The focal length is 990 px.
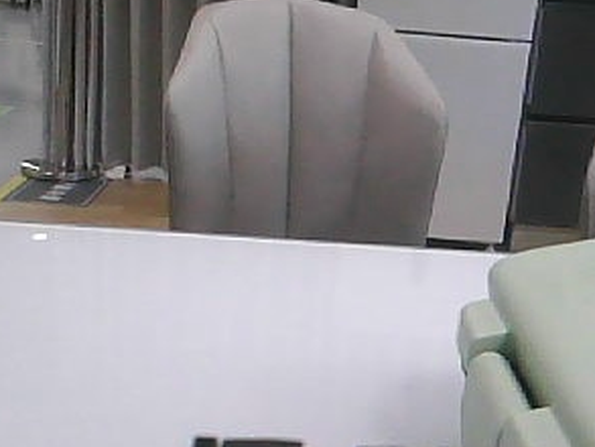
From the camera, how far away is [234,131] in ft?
5.652

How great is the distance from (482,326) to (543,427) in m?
0.112

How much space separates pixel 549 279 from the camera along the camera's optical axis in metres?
0.516

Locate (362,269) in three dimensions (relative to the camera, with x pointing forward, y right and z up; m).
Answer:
(0.851, 0.056, -0.039)

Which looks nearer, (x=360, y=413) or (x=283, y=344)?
(x=360, y=413)

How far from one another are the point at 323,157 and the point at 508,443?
1392 mm

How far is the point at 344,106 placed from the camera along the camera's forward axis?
176.3cm

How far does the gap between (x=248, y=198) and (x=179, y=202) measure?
14.6 centimetres

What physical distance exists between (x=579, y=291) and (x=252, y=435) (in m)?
0.198

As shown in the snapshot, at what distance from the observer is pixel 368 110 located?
1.754 meters

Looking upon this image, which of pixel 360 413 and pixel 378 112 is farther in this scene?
pixel 378 112

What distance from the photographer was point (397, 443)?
1.817 ft

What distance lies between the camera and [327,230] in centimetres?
180.7

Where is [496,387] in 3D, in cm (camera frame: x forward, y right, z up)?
(45.4, 9.2, -7.6)

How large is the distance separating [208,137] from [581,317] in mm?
1253

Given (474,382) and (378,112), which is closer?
(474,382)

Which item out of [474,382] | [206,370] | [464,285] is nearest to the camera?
[474,382]

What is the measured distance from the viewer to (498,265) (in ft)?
1.800

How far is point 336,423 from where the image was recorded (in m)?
0.575

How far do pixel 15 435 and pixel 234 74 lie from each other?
48.54 inches

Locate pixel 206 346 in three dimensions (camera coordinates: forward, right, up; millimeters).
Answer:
(675, -62, -84)

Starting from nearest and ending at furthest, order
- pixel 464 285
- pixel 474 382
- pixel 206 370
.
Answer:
pixel 474 382
pixel 206 370
pixel 464 285

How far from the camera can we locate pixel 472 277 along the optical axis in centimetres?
85.1
